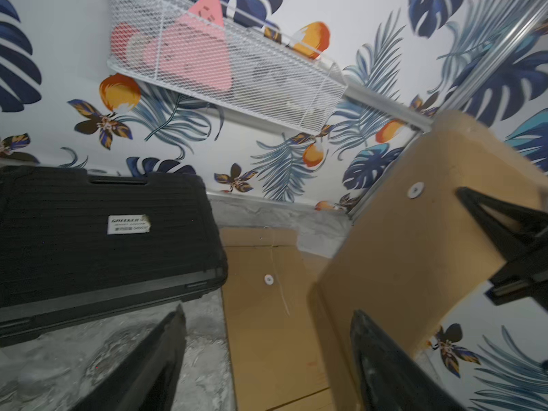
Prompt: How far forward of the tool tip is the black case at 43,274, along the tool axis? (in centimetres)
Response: 17.2 cm

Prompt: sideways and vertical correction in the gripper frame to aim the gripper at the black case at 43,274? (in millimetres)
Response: Left by 307 mm; down by 146 mm

